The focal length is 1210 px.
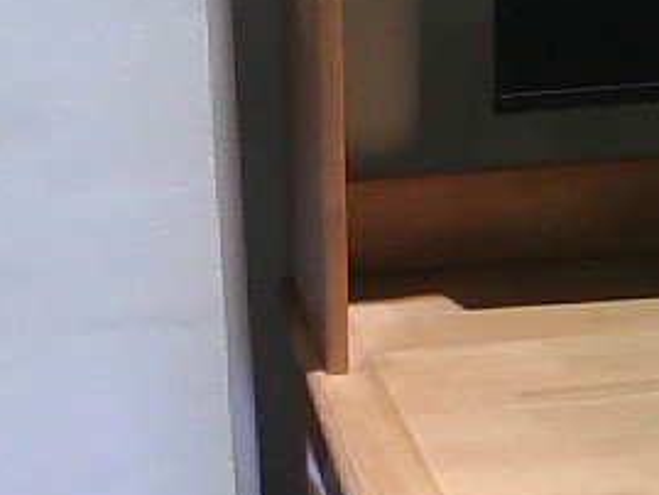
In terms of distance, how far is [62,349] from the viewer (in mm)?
782

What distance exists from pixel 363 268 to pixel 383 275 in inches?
0.77

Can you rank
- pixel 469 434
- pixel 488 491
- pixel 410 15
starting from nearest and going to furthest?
pixel 488 491, pixel 469 434, pixel 410 15

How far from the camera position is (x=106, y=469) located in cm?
81.1

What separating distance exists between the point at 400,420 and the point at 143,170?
0.724ft

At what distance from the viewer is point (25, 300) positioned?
2.525 feet

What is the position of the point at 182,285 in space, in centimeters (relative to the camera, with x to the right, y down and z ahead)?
(-9.4, 2.4, 78.0)

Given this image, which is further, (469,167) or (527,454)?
(469,167)

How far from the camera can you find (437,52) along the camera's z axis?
1.035 meters

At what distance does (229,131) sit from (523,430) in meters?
0.256

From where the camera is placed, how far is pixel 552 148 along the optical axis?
41.68 inches

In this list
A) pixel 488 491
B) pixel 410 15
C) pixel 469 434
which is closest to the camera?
pixel 488 491

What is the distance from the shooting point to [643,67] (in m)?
0.872

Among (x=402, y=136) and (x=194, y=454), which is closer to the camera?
(x=194, y=454)

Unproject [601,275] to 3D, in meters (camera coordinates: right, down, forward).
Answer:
(0.211, 0.024, 0.996)

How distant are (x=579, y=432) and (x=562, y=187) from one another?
366mm

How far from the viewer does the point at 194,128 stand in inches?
29.60

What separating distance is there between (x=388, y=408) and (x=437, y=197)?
0.313m

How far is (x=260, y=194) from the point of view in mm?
1012

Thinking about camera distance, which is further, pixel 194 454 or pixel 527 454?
pixel 194 454

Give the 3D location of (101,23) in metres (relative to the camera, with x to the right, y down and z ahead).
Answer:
(-0.136, -0.135, 0.727)

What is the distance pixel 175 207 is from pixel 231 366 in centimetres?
11.5

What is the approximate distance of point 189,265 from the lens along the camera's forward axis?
777mm
